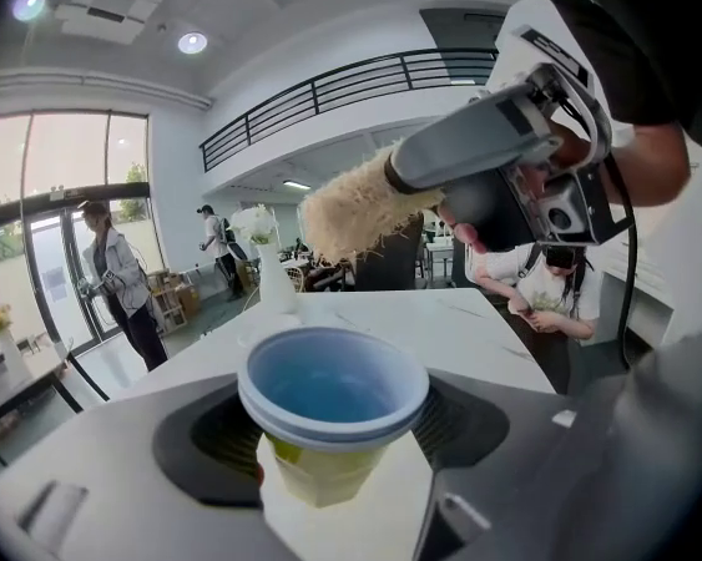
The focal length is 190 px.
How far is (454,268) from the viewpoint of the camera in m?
2.170

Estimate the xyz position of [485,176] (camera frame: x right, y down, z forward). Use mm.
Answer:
(79, -59, 89)

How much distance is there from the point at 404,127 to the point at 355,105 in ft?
3.129

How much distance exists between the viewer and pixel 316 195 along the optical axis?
87mm

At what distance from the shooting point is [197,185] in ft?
10.309

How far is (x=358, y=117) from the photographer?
2284mm

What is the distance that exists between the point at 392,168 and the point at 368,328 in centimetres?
34.6

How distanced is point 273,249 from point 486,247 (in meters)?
0.470

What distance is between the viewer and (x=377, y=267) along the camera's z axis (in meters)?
1.292

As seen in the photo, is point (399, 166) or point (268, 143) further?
point (268, 143)

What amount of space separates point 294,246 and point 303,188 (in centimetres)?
169.6

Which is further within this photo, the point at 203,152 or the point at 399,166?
the point at 203,152

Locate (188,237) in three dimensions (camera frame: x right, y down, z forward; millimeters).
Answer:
(-3326, -899, 3040)

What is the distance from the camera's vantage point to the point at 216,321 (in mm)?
2245

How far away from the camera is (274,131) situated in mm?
2712

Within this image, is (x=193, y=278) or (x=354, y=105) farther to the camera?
(x=193, y=278)

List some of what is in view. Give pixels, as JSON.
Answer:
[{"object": "cup", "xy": [333, 394]}]

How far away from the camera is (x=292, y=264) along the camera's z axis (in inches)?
69.34
